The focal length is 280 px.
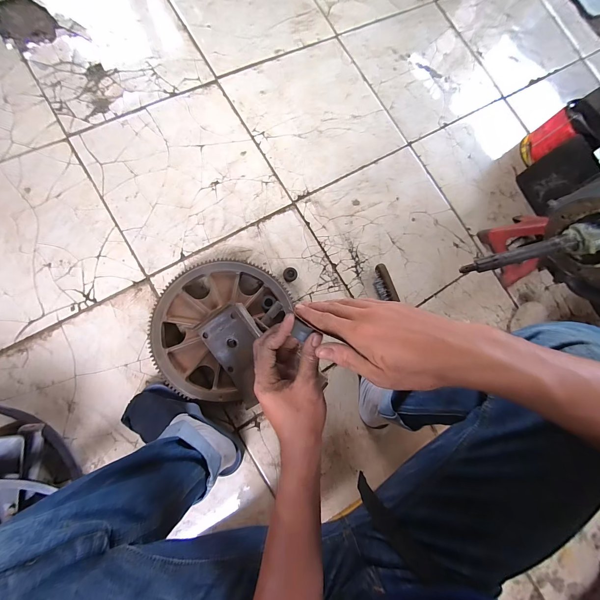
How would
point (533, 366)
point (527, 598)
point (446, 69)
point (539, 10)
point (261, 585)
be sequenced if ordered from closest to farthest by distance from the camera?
1. point (533, 366)
2. point (261, 585)
3. point (527, 598)
4. point (446, 69)
5. point (539, 10)

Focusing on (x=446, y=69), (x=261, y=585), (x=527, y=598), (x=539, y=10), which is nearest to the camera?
(x=261, y=585)

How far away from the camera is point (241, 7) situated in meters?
0.78

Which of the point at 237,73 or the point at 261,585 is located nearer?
the point at 261,585

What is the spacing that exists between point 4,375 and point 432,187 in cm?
113.3

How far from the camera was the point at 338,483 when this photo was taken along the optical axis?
63.9cm

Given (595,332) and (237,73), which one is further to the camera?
(237,73)

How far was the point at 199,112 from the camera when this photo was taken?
0.72 metres

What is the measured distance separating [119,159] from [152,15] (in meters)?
0.42

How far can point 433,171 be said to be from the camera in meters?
0.81

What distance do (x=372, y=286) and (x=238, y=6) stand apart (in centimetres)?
87.8

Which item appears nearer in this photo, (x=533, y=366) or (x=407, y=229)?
(x=533, y=366)

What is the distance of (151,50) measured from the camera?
2.368 ft

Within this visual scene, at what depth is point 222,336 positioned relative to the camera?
574mm

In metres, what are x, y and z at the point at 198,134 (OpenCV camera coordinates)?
(-0.266, -0.432, 0.718)

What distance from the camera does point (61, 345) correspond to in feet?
1.99

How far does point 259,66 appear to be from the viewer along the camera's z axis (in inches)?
30.31

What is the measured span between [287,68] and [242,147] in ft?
0.92

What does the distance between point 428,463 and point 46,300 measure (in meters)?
0.81

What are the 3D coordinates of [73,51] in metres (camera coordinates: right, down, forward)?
(-0.571, -0.626, 0.693)

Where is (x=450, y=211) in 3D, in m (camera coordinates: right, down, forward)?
(0.433, -0.256, 0.795)

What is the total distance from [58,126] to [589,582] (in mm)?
1708

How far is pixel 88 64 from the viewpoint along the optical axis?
0.70 m
